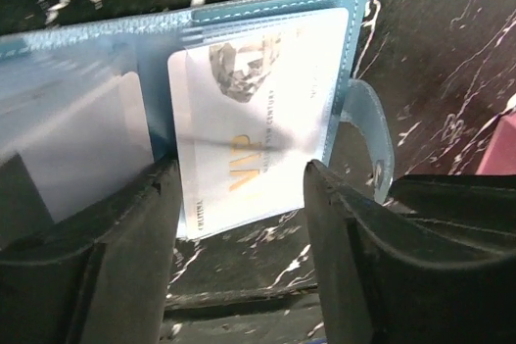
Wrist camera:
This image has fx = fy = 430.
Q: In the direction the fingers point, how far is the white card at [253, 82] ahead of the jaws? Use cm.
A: Approximately 1.6 centimeters.
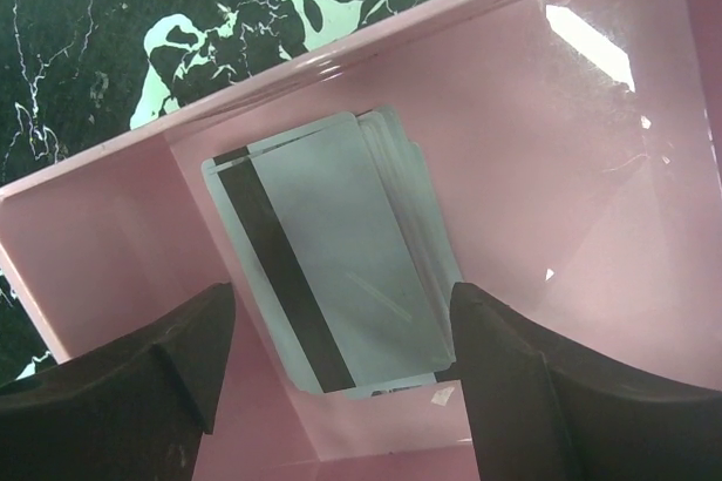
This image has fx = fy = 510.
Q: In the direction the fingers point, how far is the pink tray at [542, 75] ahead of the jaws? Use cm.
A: Approximately 4.2 centimeters.
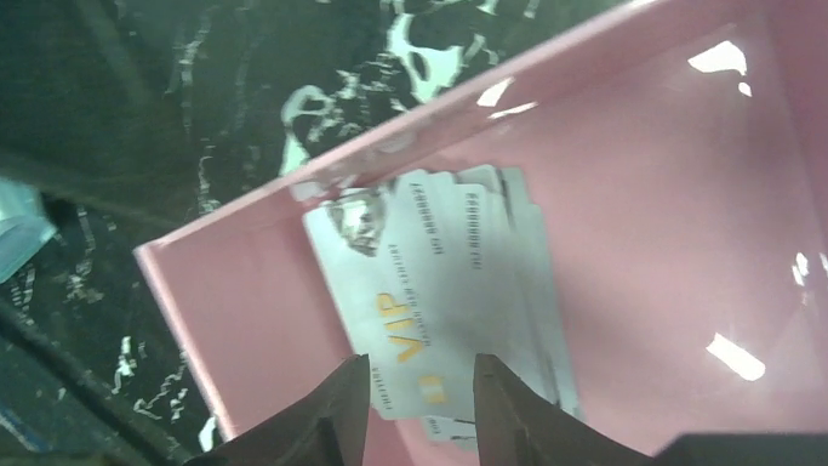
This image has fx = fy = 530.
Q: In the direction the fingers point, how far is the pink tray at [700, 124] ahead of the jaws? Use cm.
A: Approximately 4.9 centimeters.
